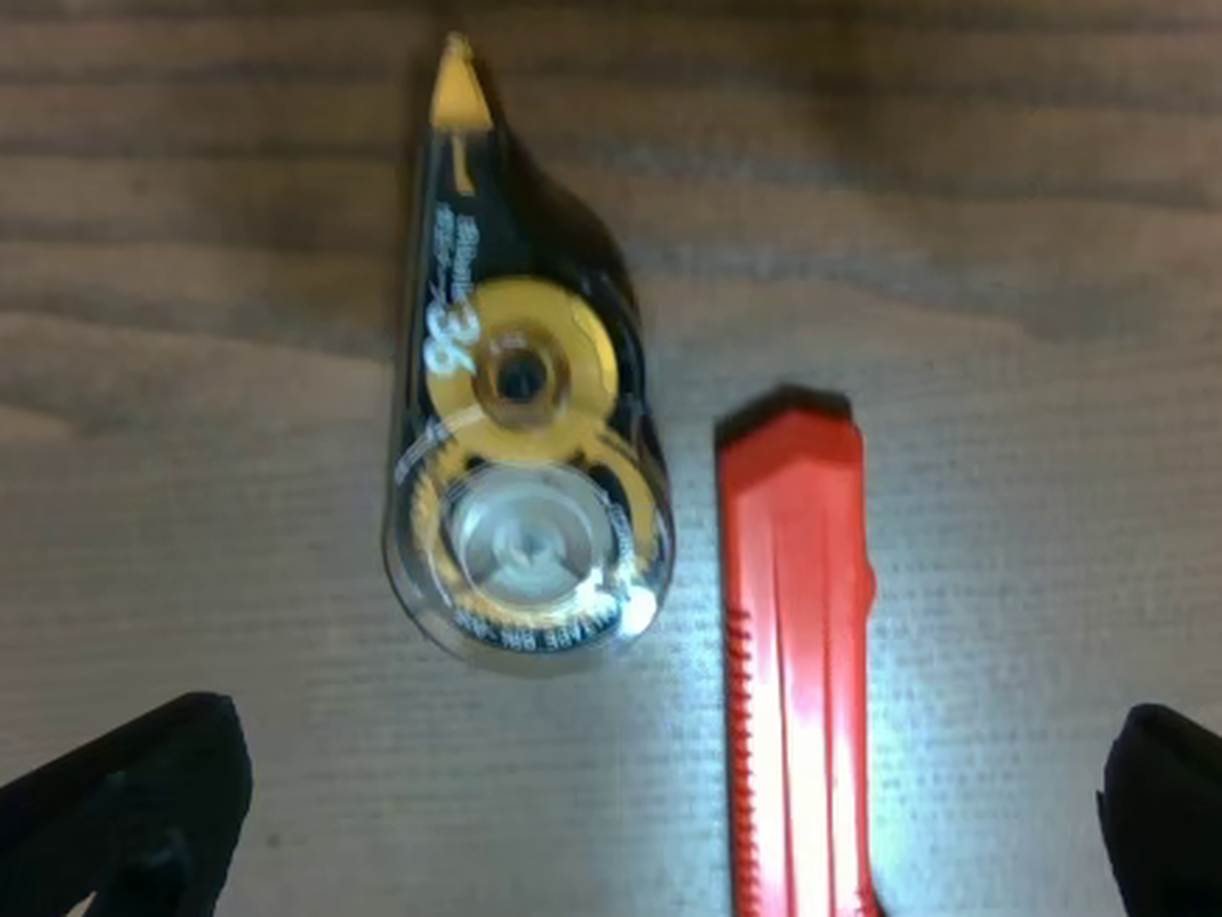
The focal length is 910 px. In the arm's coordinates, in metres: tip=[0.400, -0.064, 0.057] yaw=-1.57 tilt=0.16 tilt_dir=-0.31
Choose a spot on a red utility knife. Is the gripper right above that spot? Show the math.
Red utility knife: pixel (791, 466)
Spot straight below the gripper: (648, 527)
Error right in the image: about 0.023 m
Error up in the image: about 0.010 m
Image right, in the arm's axes = (cos(yaw), sin(yaw)) = (cos(-1.57), sin(-1.57)) = (0.001, -1.000)
Image up, in the arm's axes = (-sin(yaw), cos(yaw)) = (1.000, 0.001)
Move = error right * image right + error up * image up = 0.023 * (0.001, -1.000) + 0.010 * (1.000, 0.001) = (0.010, -0.023) m
Target = tip + move = (0.400, -0.064) + (0.010, -0.023) = (0.410, -0.087) m
Length of the move = sqrt(0.010^2 + (-0.023)^2) = 0.025 m
Lined up (within 0.02 m)? 0.025 >= 0.02, so no
